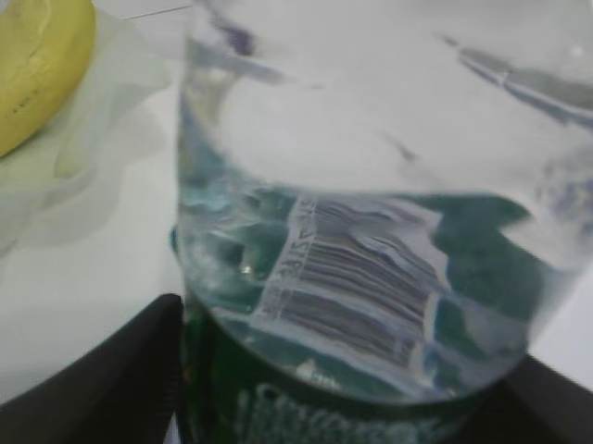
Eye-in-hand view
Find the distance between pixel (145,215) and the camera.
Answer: It's 7.8 inches away.
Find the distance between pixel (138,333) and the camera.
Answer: It's 3.8 inches away.
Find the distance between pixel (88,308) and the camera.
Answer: It's 6.2 inches away.
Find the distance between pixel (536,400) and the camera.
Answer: It's 2.8 inches away.
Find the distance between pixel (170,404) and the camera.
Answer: It's 4.3 inches away.
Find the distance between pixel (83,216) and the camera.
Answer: It's 7.5 inches away.
